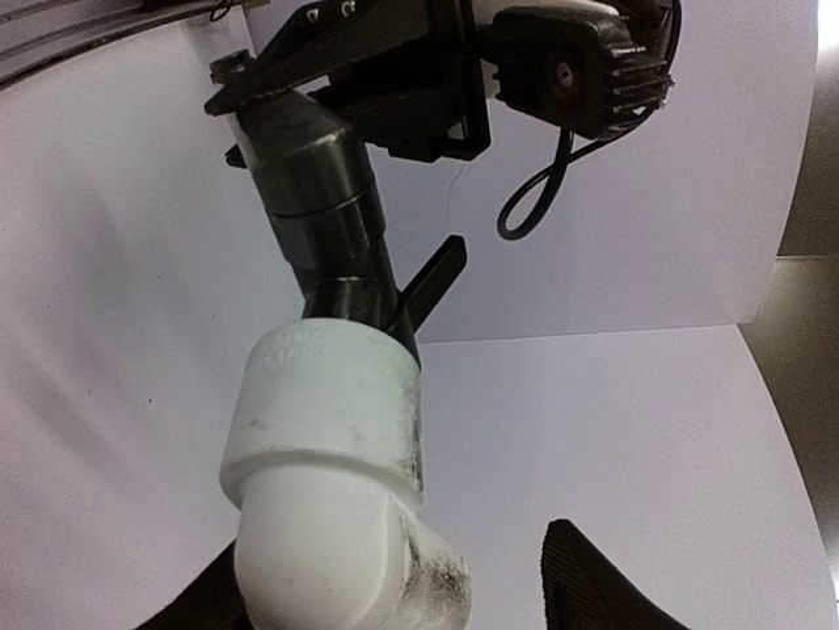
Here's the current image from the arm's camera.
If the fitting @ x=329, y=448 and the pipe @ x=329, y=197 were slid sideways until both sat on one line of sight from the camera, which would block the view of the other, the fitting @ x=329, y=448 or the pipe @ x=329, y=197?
the fitting
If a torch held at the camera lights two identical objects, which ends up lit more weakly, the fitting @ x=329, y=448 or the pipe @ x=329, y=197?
the pipe
